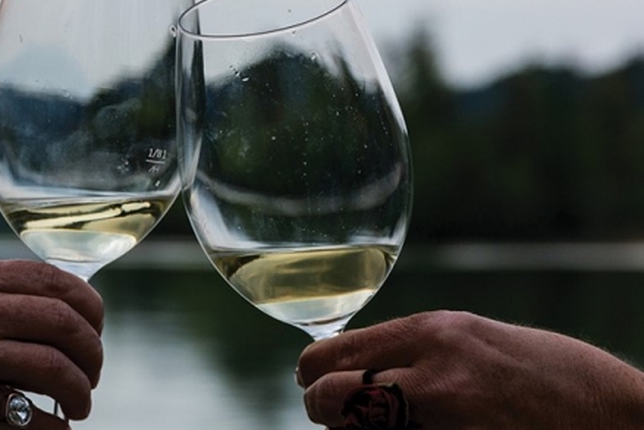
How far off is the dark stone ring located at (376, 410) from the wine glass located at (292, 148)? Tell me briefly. 9.5 centimetres
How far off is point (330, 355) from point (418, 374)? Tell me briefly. That's roughly 3.2 centimetres.
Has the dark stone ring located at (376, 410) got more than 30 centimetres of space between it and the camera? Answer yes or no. yes
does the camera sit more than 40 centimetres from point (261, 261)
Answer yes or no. yes
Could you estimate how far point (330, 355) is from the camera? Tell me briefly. That's 71.3 centimetres.
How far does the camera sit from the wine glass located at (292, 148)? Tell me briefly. That's 68.9 centimetres.
